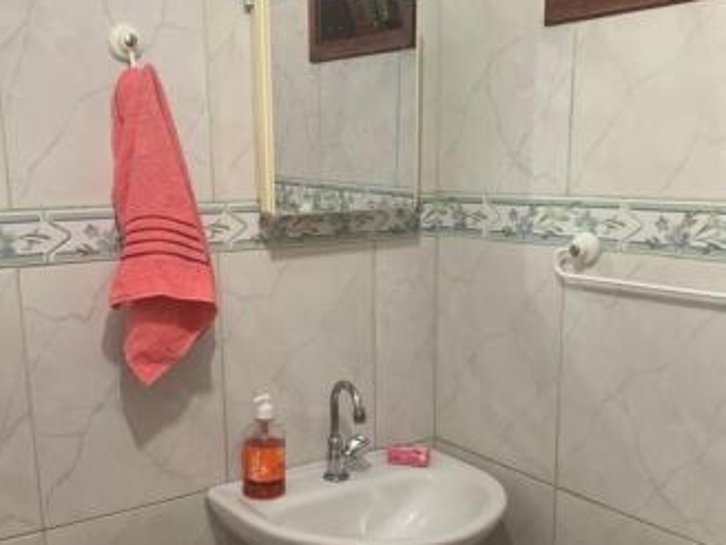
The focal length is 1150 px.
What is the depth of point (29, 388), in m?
1.726
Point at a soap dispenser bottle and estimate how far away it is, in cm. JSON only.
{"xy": [264, 455], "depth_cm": 185.9}
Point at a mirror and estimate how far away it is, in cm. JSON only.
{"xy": [337, 105], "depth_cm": 190.0}
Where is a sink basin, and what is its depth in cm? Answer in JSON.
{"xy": [368, 519], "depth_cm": 194.1}
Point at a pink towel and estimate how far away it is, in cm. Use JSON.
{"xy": [156, 231], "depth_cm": 170.4}
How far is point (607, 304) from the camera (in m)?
1.771
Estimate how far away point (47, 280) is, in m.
1.717
